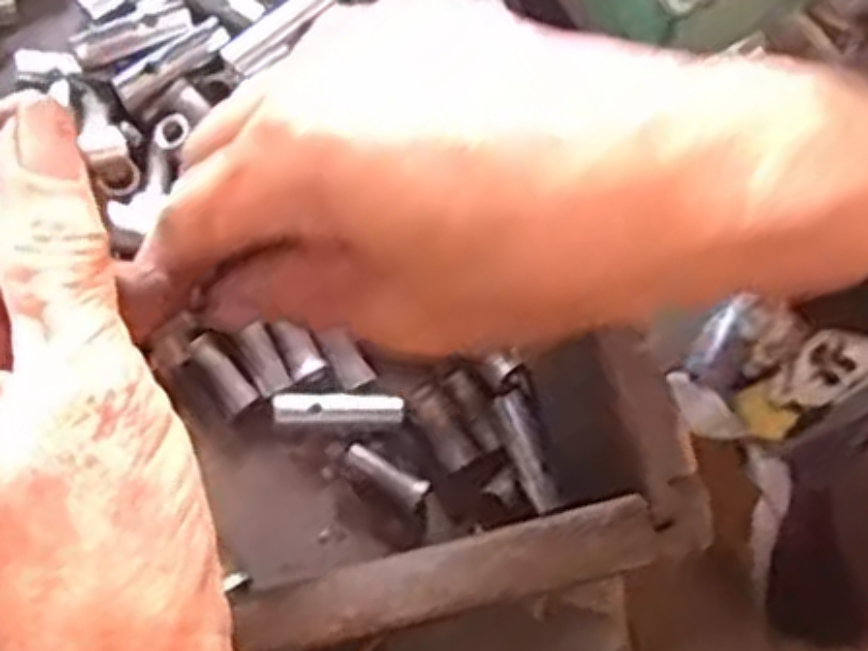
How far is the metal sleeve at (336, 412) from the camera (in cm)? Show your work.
Edge pixels: (270, 415), (405, 415)
True size ≈ 3.9 cm
Size in pixels = 405 - 270 = 135 px
Focal length ≈ 1260 px
Distance = focal length · true size / size in pixels = 1260 · 3.9 / 135 = 36.4 cm
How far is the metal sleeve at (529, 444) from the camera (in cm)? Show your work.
Edge pixels: (505, 390), (545, 515)
True size ≈ 3.6 cm
Size in pixels = √((545 - 505)² + (515 - 390)²) = 131 px
Distance = focal length · true size / size in pixels = 1260 · 3.6 / 131 = 34.6 cm
